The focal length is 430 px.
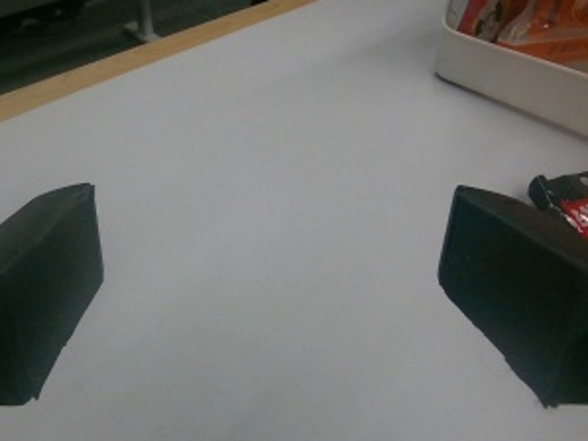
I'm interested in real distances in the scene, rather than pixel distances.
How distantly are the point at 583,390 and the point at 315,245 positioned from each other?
0.208 m

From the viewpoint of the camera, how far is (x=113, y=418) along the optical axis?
0.634 ft

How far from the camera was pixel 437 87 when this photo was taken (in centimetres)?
43.1

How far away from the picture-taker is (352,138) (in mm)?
362

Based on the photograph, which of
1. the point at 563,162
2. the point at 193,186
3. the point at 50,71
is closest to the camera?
the point at 193,186

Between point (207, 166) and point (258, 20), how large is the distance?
0.888 feet

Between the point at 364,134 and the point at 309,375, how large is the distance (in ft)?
0.711

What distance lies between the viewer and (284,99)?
39.3 centimetres

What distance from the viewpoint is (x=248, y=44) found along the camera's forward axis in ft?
1.508

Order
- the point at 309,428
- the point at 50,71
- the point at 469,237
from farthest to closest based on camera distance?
the point at 50,71
the point at 309,428
the point at 469,237

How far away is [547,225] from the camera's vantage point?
3.30 inches

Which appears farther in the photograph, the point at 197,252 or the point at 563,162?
the point at 563,162

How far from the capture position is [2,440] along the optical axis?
7.08 inches

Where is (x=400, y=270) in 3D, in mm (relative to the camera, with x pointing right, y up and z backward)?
(65, -31, -275)

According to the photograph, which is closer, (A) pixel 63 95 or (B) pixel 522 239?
(B) pixel 522 239

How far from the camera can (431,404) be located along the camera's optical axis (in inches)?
8.65

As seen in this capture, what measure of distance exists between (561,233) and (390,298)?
7.25 inches

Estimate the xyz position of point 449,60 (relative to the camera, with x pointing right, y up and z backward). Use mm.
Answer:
(143, 150, -418)

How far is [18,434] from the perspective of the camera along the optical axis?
0.183 meters

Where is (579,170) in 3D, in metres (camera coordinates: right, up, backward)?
(0.222, 0.039, -0.361)

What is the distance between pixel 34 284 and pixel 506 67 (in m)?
0.416

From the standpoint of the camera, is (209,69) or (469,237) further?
(209,69)

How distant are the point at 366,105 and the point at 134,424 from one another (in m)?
0.320
